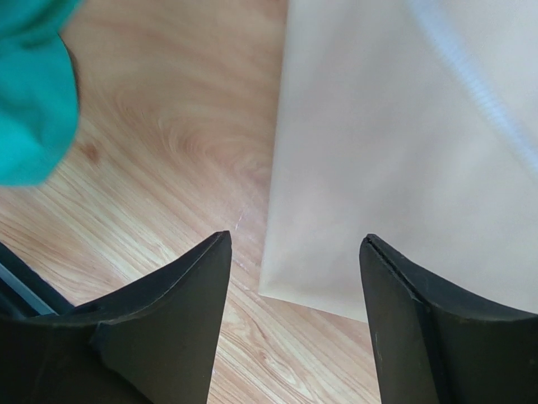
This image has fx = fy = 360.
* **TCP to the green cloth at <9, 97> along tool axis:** 11cm.
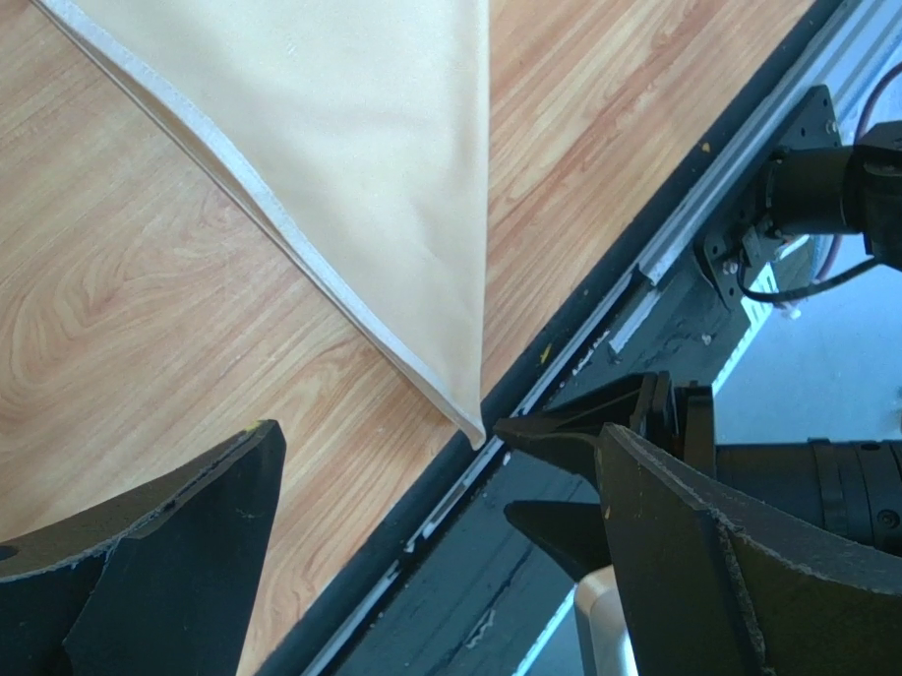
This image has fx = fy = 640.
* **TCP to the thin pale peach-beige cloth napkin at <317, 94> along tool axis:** 19cm.
